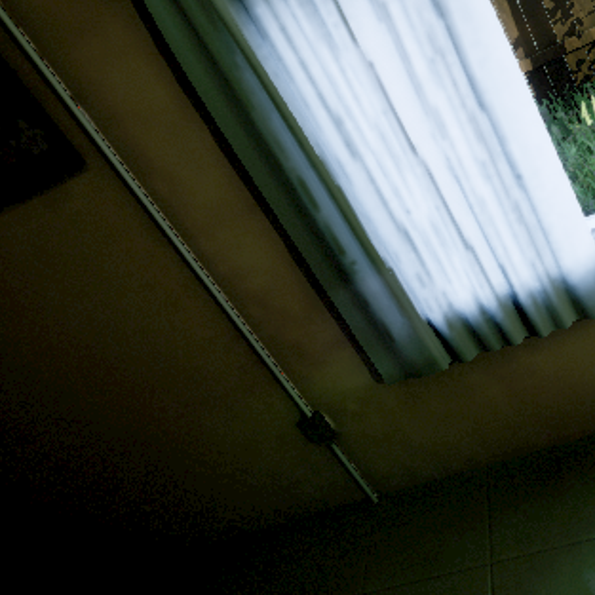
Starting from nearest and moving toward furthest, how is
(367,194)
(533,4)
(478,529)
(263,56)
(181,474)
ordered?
(263,56) < (367,194) < (478,529) < (181,474) < (533,4)

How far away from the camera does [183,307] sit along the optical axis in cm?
228

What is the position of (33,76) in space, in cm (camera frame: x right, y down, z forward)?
(-75, -65, 189)

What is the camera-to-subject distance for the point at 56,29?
178 cm

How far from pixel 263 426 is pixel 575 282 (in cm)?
135

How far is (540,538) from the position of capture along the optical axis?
80.7 inches

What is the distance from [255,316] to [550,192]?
110 centimetres

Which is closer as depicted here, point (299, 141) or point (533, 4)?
point (299, 141)

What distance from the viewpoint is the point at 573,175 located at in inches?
180

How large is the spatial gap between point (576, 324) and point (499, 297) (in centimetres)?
31

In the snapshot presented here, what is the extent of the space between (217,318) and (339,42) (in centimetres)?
110

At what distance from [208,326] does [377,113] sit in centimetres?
104

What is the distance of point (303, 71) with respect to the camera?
1607mm

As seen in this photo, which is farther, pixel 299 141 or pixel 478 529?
pixel 478 529

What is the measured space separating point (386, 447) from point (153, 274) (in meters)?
1.10

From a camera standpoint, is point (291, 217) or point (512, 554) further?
point (512, 554)

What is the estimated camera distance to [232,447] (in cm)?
265

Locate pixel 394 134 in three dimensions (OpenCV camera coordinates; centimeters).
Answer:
(27, -46, 164)

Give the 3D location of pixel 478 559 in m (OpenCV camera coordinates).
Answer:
(0.63, 0.89, 2.14)

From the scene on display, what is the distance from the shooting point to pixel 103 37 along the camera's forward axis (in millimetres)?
1758

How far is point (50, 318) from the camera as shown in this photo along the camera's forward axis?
244 centimetres

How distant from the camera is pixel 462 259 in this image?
183 centimetres

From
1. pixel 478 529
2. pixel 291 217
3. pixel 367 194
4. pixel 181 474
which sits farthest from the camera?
pixel 181 474
